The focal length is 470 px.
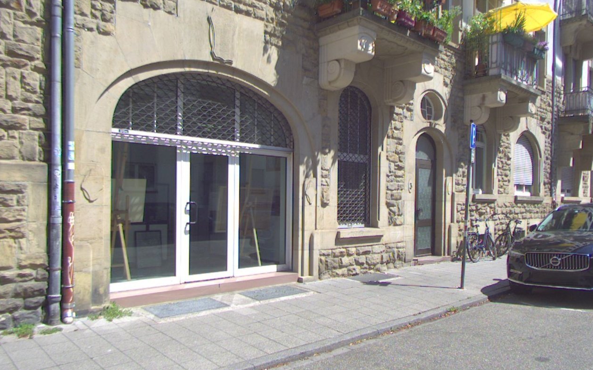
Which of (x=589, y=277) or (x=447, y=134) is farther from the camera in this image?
(x=447, y=134)

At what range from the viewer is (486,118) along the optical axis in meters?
12.4

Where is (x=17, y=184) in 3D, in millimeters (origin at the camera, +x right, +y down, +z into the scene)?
(-3093, -10, 5096)

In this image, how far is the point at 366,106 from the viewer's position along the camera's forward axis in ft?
33.4

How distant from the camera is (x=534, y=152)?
16.4m

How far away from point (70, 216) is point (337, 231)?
486 centimetres

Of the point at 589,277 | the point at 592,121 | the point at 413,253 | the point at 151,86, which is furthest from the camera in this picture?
the point at 592,121

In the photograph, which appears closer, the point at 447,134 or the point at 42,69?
the point at 42,69

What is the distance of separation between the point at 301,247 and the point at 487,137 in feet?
27.1

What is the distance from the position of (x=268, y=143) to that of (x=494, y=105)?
8556 mm

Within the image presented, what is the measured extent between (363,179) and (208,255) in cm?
376

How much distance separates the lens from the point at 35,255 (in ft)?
17.0

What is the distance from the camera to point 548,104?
16749 mm

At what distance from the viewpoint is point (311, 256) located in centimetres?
843

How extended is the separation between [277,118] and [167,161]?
4770 millimetres

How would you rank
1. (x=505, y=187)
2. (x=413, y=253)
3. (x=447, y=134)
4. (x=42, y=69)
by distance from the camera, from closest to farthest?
(x=42, y=69), (x=413, y=253), (x=447, y=134), (x=505, y=187)

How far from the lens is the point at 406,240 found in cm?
1046

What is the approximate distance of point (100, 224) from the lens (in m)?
5.82

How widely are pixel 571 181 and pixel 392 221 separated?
1271 cm

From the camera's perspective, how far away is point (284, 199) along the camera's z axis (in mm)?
8754

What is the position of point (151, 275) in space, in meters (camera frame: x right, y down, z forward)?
(-2.37, 1.42, 7.51)

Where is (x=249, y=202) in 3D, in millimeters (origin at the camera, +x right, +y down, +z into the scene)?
(-852, 305, 8425)

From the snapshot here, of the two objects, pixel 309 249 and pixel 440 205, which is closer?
pixel 309 249
